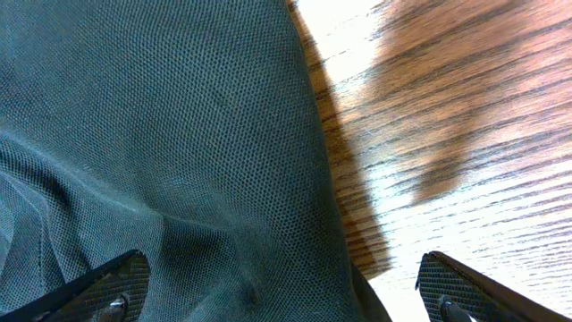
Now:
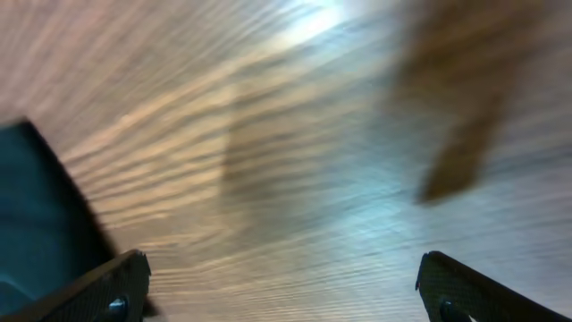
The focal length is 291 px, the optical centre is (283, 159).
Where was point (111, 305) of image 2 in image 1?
on the gripper
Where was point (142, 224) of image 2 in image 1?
hidden
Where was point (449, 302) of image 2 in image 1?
on the gripper
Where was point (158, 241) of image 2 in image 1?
hidden
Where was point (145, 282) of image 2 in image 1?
on the gripper
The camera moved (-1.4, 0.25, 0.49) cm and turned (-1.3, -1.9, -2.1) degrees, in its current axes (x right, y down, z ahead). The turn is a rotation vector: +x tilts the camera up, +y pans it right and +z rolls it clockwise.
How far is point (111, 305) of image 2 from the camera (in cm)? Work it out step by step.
Match in image 1: it moves with the camera, so can't triangulate
Estimated depth ≈ 7.7 cm
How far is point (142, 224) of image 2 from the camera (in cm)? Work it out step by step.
Match in image 1: hidden, so can't triangulate
Estimated depth ≈ 16.9 cm
